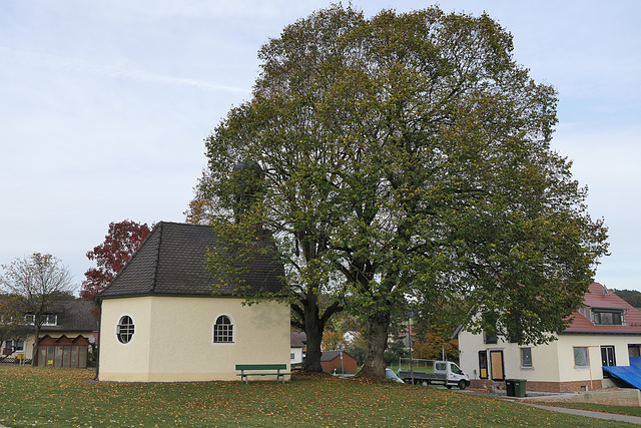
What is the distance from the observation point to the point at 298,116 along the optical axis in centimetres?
2461

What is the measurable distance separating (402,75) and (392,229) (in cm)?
635

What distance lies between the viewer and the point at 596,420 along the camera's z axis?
18.5m

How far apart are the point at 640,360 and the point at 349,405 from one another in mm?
34368

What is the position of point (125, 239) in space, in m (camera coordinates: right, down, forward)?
(-17.39, 2.24, 46.78)

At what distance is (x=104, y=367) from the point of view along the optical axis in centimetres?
2445

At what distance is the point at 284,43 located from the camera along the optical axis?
27750 mm

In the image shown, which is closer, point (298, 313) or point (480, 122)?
point (480, 122)

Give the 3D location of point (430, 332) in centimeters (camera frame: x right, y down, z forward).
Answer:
(1053, 1135, 5031)

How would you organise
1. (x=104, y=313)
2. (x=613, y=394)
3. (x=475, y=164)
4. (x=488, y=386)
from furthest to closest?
1. (x=488, y=386)
2. (x=613, y=394)
3. (x=104, y=313)
4. (x=475, y=164)

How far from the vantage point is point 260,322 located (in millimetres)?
25641

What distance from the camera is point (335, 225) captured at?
838 inches

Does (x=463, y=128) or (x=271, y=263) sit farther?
(x=271, y=263)

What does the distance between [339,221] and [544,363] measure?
23.5 m

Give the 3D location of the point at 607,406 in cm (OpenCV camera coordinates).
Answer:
(1480, 992, 2703)

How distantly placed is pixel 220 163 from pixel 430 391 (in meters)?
14.9

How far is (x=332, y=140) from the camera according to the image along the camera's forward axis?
22.8m

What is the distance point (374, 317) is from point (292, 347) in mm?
48130

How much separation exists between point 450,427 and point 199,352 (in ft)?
44.4

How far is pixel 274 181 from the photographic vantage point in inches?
969

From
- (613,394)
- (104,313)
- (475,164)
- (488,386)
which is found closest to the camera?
(475,164)

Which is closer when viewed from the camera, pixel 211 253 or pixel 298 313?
pixel 211 253

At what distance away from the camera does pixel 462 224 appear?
2027cm
